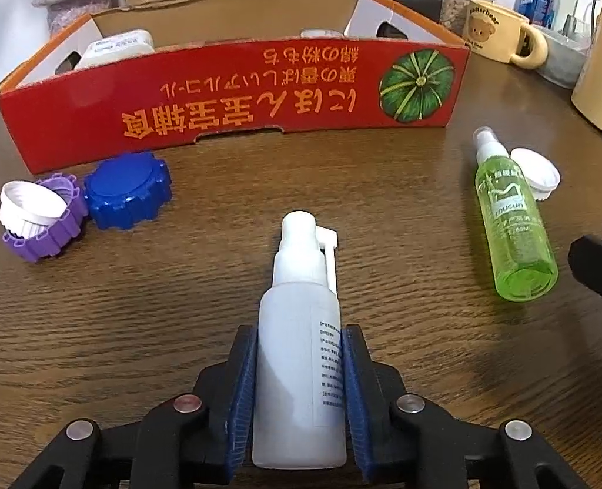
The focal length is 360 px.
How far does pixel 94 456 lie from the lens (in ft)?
0.18

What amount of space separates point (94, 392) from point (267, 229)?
0.11m

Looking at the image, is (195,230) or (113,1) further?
(113,1)

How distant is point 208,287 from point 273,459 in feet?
0.28

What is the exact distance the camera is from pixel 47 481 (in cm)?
4.5

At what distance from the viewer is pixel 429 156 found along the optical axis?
228 millimetres

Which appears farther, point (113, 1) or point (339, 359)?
point (113, 1)

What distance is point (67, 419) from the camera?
109 mm

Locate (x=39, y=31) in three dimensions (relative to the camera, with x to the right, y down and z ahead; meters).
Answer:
(-0.445, -0.362, 0.414)

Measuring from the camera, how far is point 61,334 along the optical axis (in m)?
0.13

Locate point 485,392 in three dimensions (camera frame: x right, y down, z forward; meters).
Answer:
(0.075, 0.060, 0.124)

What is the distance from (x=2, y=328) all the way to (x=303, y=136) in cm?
21.5

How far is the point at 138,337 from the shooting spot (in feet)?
0.45

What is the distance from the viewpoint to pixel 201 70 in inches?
7.30

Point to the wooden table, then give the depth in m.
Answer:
[7, 351], 0.123 m

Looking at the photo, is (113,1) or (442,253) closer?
(442,253)

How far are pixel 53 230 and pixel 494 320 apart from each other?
8.48 inches

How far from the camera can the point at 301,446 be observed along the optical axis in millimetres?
87
